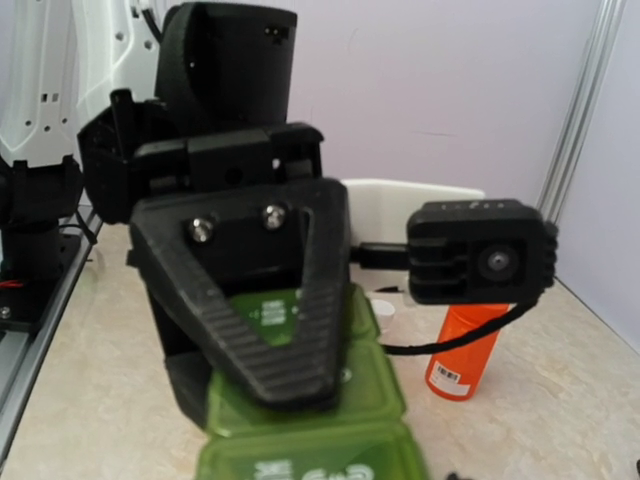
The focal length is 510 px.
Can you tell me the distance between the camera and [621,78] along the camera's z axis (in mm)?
718

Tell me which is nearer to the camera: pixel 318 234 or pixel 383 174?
pixel 318 234

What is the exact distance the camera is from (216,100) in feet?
0.703

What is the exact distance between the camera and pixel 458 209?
0.177 meters

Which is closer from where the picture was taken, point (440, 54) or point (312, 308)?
point (312, 308)

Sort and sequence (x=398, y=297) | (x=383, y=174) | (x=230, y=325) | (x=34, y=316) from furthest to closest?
(x=383, y=174) > (x=398, y=297) > (x=34, y=316) > (x=230, y=325)

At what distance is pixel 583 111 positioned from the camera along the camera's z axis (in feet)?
2.587

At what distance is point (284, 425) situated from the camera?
0.093m

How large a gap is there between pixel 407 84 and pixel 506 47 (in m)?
0.175

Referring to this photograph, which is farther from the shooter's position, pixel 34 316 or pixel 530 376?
pixel 530 376

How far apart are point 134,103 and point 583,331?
633mm

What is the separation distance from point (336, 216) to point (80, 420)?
0.323 metres

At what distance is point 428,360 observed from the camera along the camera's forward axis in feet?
1.723

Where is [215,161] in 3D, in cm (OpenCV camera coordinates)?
(-3.0, -2.4, 15.3)

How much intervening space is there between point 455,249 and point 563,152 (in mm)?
770

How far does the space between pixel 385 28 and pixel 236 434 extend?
0.701 metres

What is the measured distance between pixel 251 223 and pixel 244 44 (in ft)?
0.341

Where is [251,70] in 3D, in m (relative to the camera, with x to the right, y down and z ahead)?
(-0.028, -0.074, 0.214)

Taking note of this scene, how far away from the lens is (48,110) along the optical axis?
15.94 inches

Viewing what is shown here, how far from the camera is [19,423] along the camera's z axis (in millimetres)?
349

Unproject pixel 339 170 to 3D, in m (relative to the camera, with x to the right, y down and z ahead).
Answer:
(0.037, -0.106, 0.773)

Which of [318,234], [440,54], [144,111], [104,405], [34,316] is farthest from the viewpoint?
[440,54]

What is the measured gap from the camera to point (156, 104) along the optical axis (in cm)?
25.3
